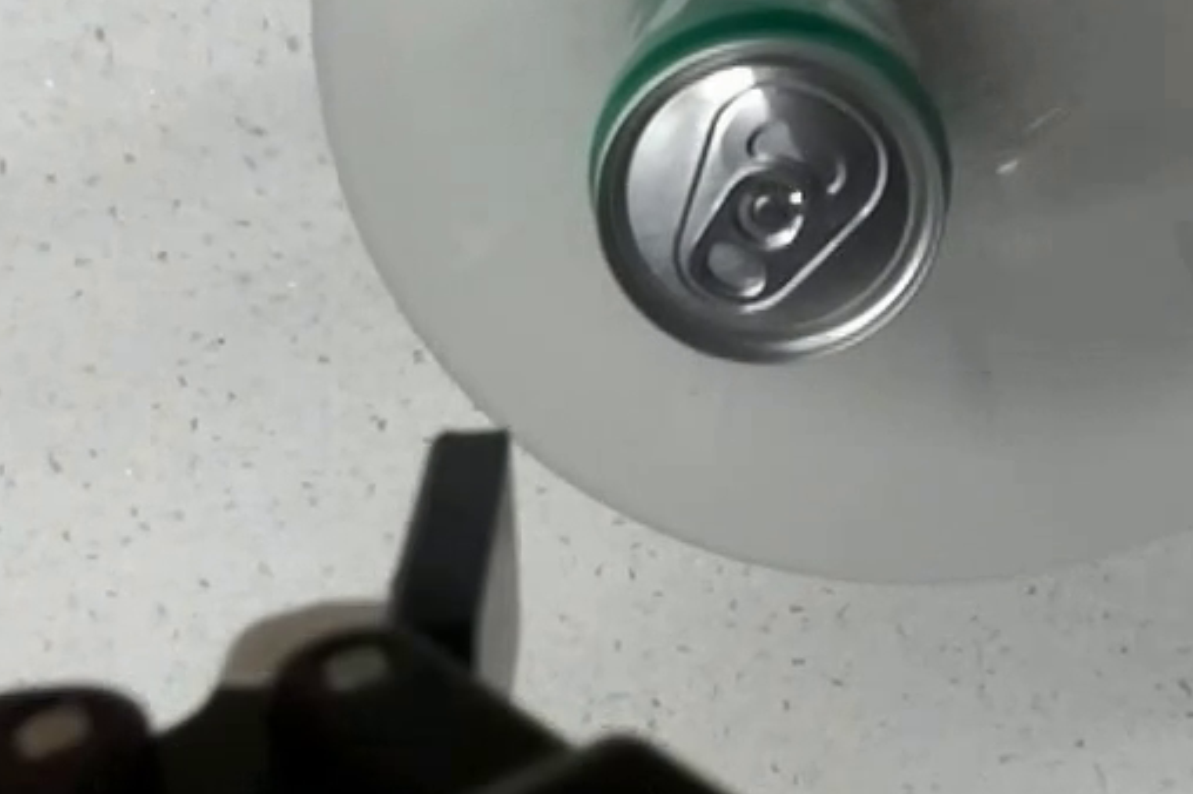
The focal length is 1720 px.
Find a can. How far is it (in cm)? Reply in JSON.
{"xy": [769, 158], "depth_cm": 25.5}
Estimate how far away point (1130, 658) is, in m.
0.429
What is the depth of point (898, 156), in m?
0.253
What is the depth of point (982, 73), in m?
0.363
